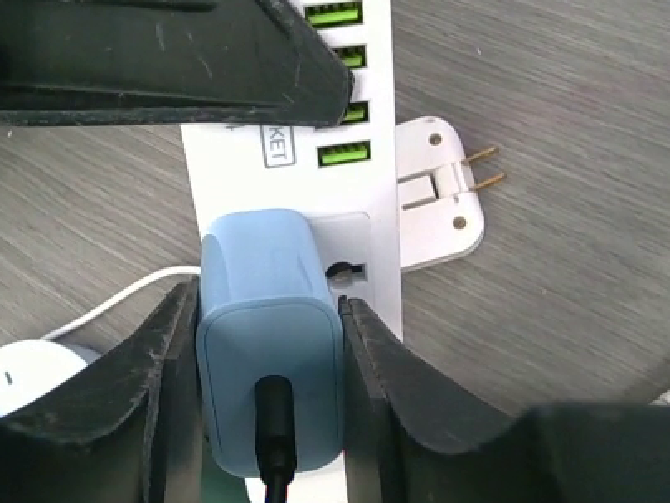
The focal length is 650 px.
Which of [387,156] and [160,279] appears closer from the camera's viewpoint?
[387,156]

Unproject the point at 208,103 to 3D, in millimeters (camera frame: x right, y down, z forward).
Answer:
(-26, -30, 131)

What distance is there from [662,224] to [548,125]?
6.4 cm

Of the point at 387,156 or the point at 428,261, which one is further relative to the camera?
the point at 428,261

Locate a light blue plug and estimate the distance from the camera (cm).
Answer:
(269, 357), 12.2 cm

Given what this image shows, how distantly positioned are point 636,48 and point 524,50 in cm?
4.7

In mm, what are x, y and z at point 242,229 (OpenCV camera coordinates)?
(-20, -5, 143)

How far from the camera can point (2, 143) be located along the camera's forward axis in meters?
0.375

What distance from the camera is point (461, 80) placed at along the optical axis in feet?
1.021

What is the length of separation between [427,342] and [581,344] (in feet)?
0.210

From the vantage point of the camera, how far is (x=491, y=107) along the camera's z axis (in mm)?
305

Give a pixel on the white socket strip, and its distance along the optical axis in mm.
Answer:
[242,175], 147 mm

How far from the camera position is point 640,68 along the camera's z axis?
0.292 metres

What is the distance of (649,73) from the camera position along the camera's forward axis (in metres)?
0.291

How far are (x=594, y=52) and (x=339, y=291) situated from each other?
0.204 meters

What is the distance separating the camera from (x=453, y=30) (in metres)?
0.316

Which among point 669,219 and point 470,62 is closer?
point 669,219

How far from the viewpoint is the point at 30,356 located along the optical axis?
0.314m

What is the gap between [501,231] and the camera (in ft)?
0.970
